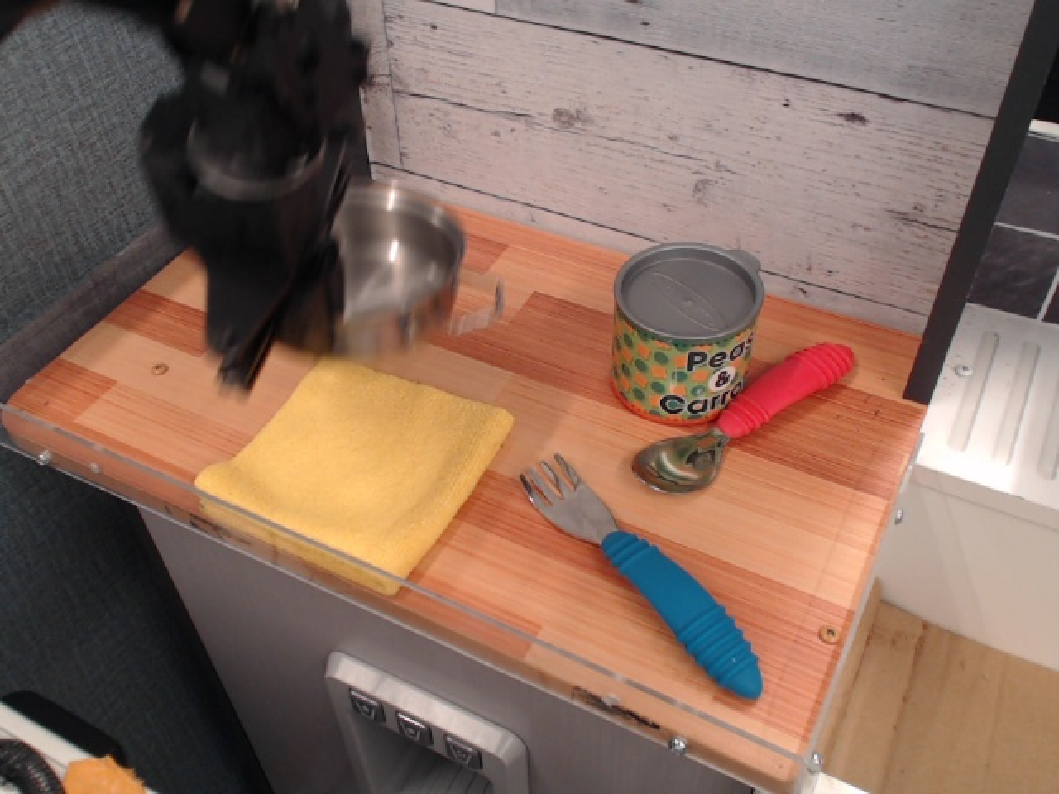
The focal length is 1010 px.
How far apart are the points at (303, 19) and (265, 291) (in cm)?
10.2
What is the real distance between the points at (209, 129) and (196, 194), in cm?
2.8
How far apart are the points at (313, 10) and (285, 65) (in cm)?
1.6
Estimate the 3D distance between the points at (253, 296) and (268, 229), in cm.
2.4
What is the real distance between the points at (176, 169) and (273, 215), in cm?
3.2
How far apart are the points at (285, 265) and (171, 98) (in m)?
0.063
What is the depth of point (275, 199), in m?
0.311
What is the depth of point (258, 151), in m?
0.295
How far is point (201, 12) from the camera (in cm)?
22.8
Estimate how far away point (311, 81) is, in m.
0.279
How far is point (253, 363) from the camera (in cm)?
34.5
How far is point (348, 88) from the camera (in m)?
0.301
